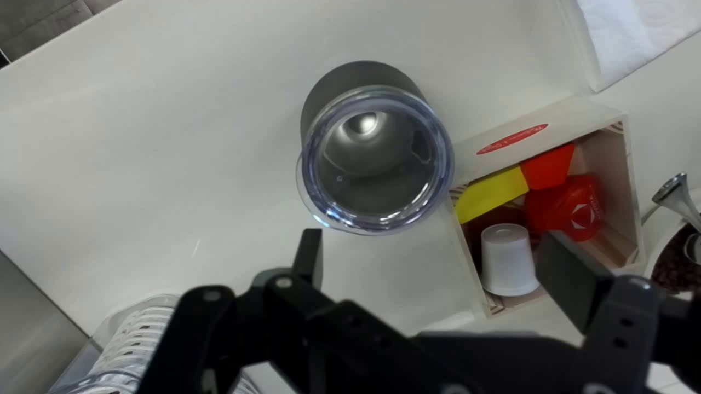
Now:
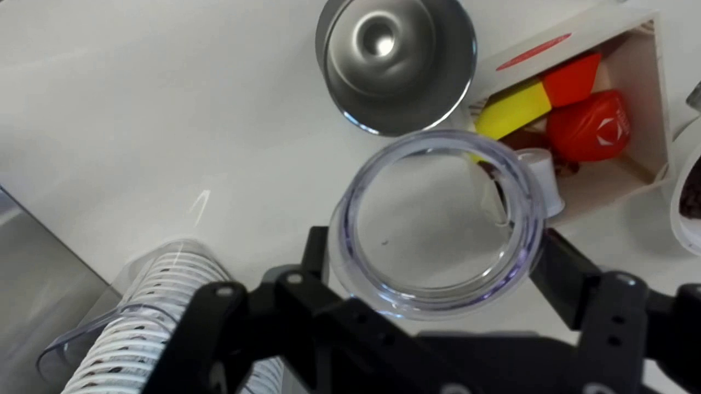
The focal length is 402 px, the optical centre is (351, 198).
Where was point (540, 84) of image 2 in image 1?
[518, 168]
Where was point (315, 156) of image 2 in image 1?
[301, 220]
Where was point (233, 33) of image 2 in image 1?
[227, 105]
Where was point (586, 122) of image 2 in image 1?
[562, 205]
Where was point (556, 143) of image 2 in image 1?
[533, 222]
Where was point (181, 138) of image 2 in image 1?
[170, 198]
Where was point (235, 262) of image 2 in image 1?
hidden
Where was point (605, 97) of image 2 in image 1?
[579, 184]
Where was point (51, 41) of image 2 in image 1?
[49, 106]
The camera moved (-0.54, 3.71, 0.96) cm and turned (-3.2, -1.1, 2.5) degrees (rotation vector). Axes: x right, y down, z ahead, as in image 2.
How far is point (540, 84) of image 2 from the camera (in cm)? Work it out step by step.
Match in image 1: (518, 168)
Lens distortion: small
Corrected for the turn = (518, 168) rotated by (3.2, 1.1, -2.5) degrees = (526, 137)
Parallax in y = 137 − 84 = 53 px
Pixels from centre = 137 − 198 = -61 px
Depth = (focal length × move down − pixels from centre × move ahead) / parallax = (402 × 3.71 − (-61) × 0.96) / 53 = (1491.42 − (-58.56)) / 53 = 1549.98 / 53 = 29.2 cm
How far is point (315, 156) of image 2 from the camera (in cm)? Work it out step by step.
Match in image 1: (301, 220)
Lens distortion: small
Corrected for the turn = (301, 220) rotated by (3.2, 1.1, -2.5) degrees = (309, 199)
Parallax in y = 199 − 156 = 43 px
Pixels from centre = 199 − 198 = 1 px
Depth = (focal length × move down − pixels from centre × move ahead) / parallax = (402 × 3.71 − 1 × 0.96) / 43 = (1491.42 − 0.96) / 43 = 1490.46 / 43 = 34.7 cm
